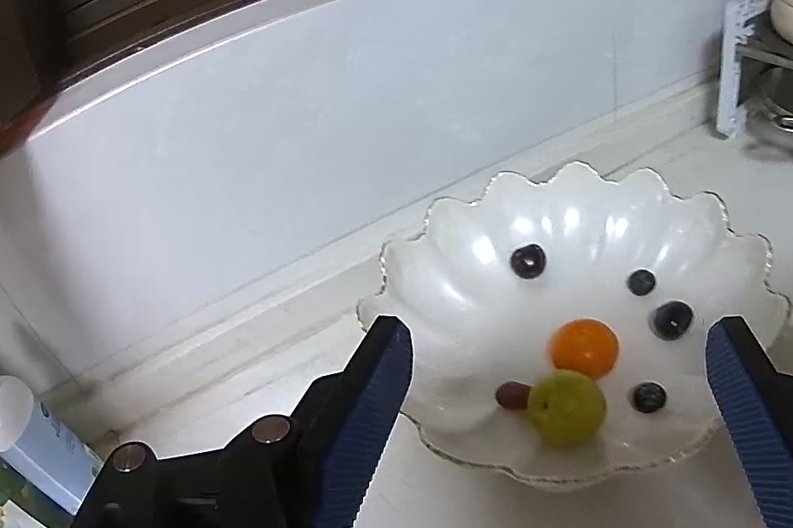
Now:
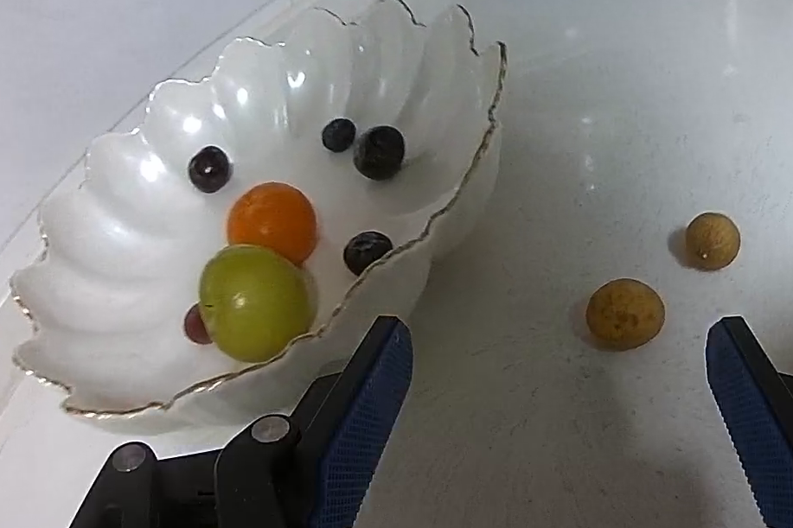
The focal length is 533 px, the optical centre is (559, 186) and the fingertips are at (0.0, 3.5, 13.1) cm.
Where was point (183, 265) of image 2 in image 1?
[491, 333]
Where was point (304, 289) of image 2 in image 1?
[599, 405]
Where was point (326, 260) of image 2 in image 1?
[614, 385]
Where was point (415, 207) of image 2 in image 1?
[690, 373]
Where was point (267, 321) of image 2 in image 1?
[580, 430]
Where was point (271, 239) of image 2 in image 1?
[589, 366]
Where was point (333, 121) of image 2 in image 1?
[639, 270]
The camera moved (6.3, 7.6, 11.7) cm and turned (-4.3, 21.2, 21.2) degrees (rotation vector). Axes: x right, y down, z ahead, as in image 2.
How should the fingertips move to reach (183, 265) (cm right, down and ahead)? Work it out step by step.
In image 1: (491, 333)
Lens distortion: too large to triangulate
Estimated depth ~ 24.5 cm
Right of the camera ~ -21.3 cm
Down from the camera ~ 4.5 cm
From the fingertips = (right, down, depth) - fingertips = (-21.3, 4.5, 24.5) - (0.0, 3.5, 13.1) = (-21.3, 1.0, 11.4) cm
Between the fingers? no
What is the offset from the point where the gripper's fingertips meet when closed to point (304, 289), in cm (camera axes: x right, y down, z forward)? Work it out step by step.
In image 1: (599, 405)
Lens distortion: too large to triangulate
Estimated depth ~ 19.7 cm
Right of the camera ~ -10.4 cm
Down from the camera ~ 4.2 cm
From the fingertips = (right, down, depth) - fingertips = (-10.4, 4.2, 19.7) - (0.0, 3.5, 13.1) = (-10.4, 0.7, 6.6) cm
Between the fingers? no
